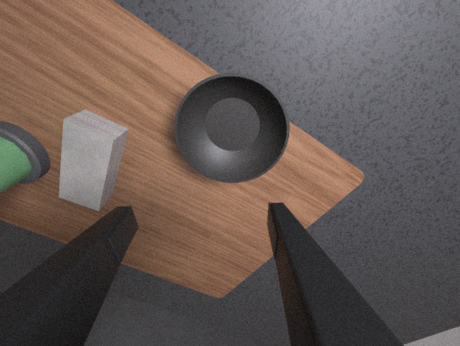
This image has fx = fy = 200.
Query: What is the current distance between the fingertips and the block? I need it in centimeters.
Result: 20.9 cm.
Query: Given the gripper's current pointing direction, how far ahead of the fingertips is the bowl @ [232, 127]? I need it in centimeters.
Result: 16.2 cm or so.
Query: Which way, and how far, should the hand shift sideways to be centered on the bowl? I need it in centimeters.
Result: 1.8 cm to the right, more or less.
